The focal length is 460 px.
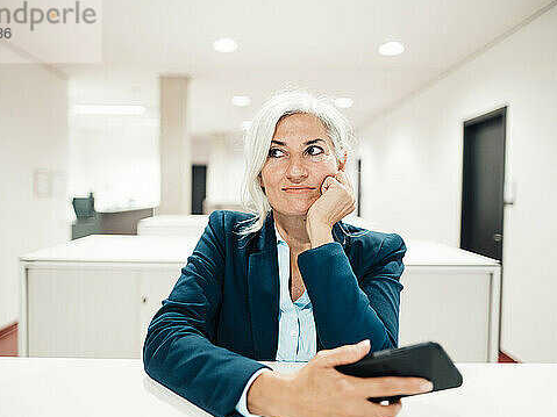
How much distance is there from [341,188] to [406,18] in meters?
2.65

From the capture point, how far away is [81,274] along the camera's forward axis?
190cm

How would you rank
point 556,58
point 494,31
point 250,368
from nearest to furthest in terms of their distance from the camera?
point 250,368, point 556,58, point 494,31

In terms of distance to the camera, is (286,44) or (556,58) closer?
(556,58)

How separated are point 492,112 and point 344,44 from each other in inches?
53.0

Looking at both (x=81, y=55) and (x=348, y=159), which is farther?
(x=81, y=55)

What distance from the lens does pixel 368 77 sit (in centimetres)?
516

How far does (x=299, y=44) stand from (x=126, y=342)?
290 centimetres

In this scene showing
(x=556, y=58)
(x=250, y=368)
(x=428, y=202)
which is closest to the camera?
(x=250, y=368)

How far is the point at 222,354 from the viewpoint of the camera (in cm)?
78

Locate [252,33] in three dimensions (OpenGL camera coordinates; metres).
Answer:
(-0.20, 1.38, -3.65)

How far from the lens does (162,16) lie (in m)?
3.35

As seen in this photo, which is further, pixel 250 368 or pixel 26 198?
pixel 26 198

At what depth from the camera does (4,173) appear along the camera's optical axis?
398cm

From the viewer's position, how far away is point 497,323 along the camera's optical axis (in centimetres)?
190

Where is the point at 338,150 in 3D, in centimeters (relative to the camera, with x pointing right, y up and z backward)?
(16, 15, -121)

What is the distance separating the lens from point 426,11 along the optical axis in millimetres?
3182

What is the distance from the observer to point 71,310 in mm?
1912

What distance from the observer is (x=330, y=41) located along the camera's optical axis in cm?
381

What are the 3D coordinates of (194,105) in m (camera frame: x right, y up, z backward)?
(-1.29, 1.59, -7.13)

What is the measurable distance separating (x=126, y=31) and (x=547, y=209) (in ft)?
11.1

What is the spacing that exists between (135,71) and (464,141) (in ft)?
11.5

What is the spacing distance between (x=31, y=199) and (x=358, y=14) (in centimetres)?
345
